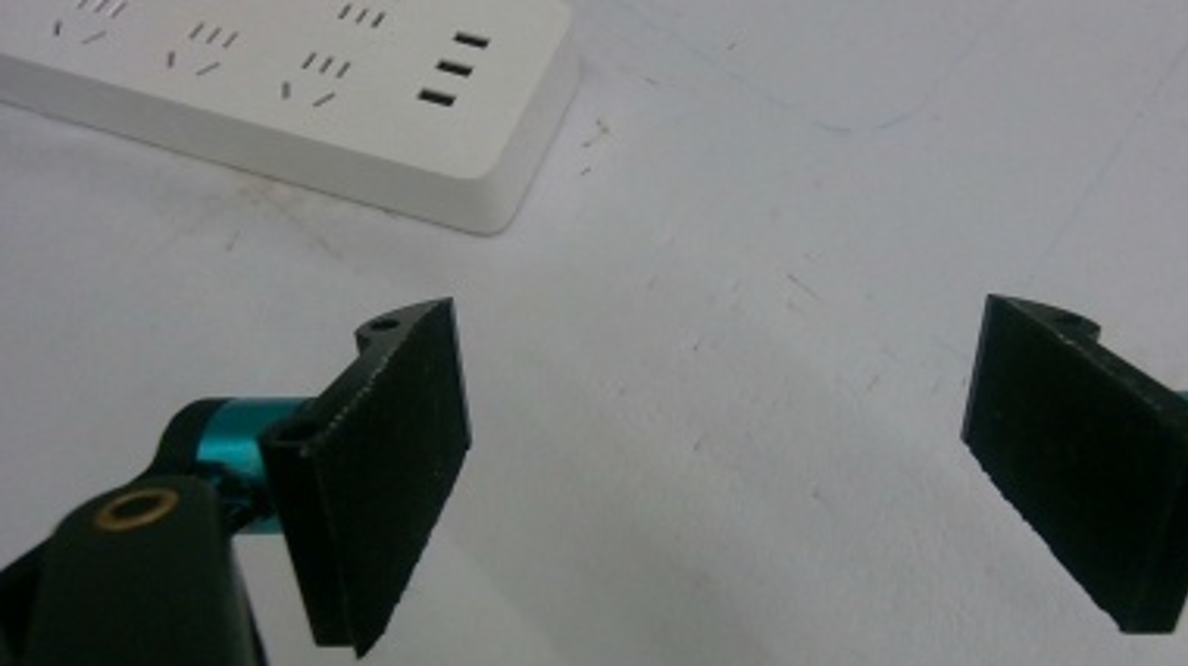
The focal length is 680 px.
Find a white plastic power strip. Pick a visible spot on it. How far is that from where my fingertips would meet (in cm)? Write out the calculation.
Where the fingertips would meet: at (715, 414), depth ≈ 11.2 cm
White plastic power strip: at (382, 101), depth ≈ 21.9 cm
Ahead = object depth - fingertip depth = 21.9 - 11.2 = 10.7 cm
Right of the fingertips ≈ -9.9 cm
Down from the fingertips ≈ -9.5 cm
Total distance = sqrt(ahead^2 + right^2 + down^2) = sqrt(10.7^2 + (-9.9)^2 + (-9.5)^2) = 17.4 cm
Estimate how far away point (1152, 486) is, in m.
0.075
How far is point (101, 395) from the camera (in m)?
0.204
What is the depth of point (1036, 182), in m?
0.254
